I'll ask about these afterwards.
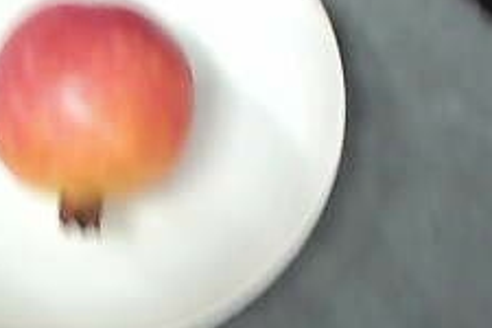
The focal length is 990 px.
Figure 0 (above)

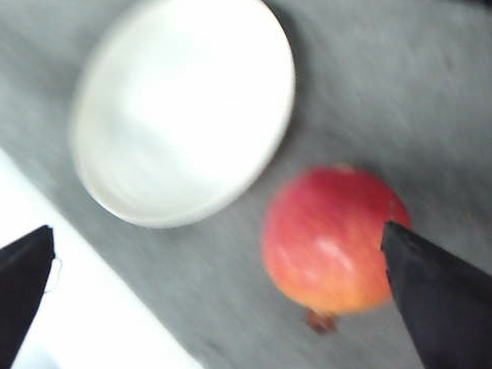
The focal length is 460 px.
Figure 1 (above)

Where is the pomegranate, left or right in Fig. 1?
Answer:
right
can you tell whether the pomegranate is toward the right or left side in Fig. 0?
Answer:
left
